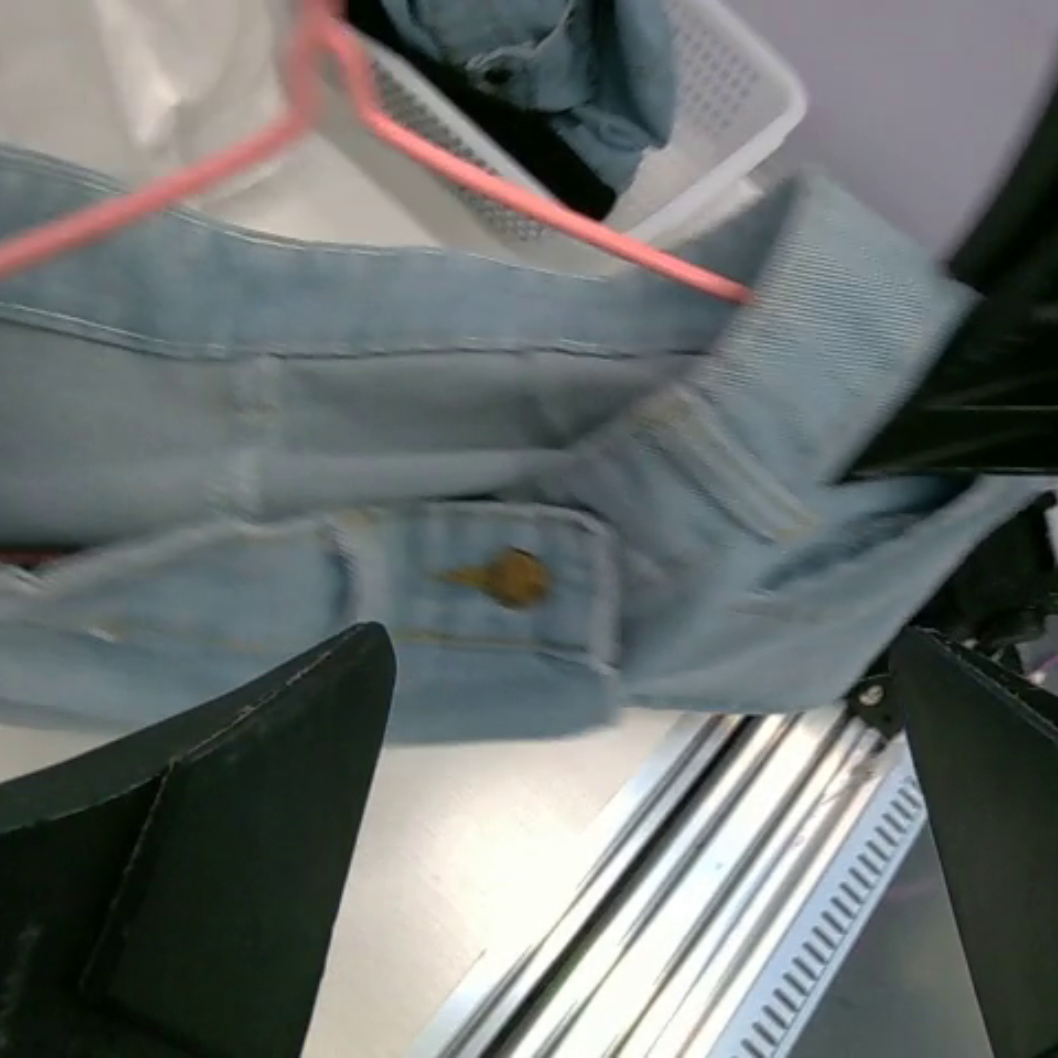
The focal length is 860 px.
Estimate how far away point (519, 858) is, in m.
0.484
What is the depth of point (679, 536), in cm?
21.4
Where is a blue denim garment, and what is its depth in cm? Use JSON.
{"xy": [527, 397], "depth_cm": 23.0}
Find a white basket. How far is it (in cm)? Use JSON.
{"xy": [741, 100], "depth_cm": 67.6}
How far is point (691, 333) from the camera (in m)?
0.224
